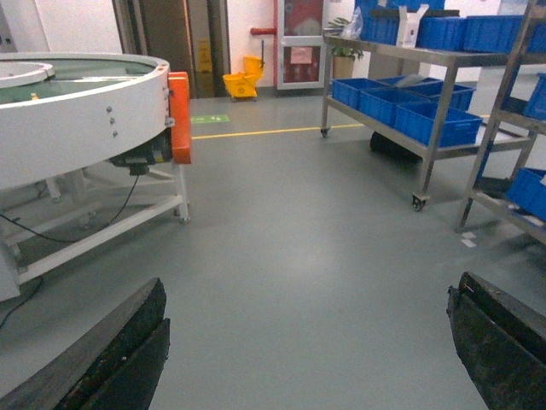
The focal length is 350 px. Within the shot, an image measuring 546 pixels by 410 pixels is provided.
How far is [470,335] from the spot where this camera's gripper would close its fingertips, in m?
0.046

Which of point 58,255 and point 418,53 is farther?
point 418,53

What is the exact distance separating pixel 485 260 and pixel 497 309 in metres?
1.891

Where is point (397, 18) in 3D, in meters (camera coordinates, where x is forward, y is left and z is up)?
(2.230, -0.759, 1.263)

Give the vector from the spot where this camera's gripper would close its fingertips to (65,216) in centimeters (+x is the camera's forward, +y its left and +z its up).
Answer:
(160.3, 107.9, 0.3)

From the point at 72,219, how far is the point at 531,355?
1.990 m

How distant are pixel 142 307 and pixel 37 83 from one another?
183.9cm

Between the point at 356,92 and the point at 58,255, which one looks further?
the point at 356,92

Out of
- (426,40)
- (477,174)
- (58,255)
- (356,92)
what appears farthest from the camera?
(356,92)

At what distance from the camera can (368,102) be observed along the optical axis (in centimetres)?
251.9

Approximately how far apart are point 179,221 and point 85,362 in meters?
1.980

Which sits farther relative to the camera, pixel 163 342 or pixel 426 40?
pixel 426 40

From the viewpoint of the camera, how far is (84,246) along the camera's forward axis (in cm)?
149.8

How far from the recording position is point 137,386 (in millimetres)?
85

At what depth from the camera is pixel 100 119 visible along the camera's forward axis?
46.12 inches

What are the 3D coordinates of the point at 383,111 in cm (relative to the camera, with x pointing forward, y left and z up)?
(236.4, -70.2, 69.5)

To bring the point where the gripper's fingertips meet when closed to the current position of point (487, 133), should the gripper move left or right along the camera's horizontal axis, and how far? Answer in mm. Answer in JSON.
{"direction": "right", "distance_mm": 984}

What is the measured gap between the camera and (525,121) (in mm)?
1466

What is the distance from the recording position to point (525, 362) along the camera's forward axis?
75 millimetres

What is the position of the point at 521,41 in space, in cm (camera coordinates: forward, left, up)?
(143.8, -100.5, 71.6)

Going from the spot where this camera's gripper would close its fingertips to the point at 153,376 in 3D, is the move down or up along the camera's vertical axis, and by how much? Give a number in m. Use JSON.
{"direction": "down", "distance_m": 0.024}

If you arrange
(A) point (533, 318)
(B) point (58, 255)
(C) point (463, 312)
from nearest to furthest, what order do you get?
(A) point (533, 318) < (C) point (463, 312) < (B) point (58, 255)

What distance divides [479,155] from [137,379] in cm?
194.2

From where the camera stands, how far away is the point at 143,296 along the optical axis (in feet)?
0.280

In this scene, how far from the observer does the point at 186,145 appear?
159.8 cm

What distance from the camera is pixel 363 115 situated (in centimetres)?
255.4

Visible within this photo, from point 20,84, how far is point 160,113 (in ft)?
1.815
